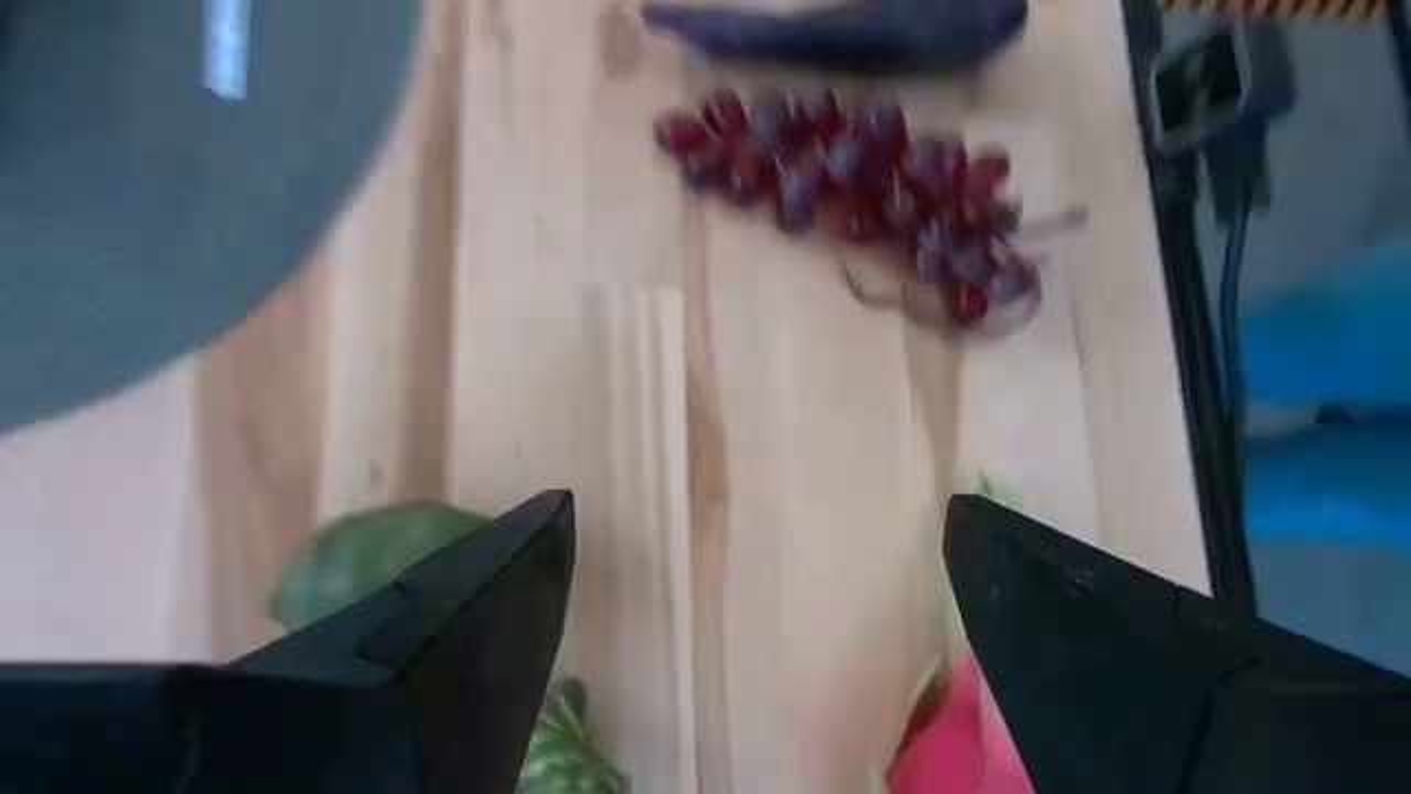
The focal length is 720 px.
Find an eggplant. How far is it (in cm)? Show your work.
Position in the image: (865, 36)
Endpoints: (675, 37), (1019, 37)
Span in pixels = 1019 - 675 = 344 px
True span: about 14.6 cm
Depth = focal length * true span / span in pixels = 720 * 14.6 / 344 = 30.6 cm
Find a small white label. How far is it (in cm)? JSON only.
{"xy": [228, 62], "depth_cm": 26.7}
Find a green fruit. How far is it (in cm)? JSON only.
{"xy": [375, 541], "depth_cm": 21.5}
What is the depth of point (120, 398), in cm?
24.2
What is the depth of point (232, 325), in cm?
25.2
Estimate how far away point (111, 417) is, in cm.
24.1
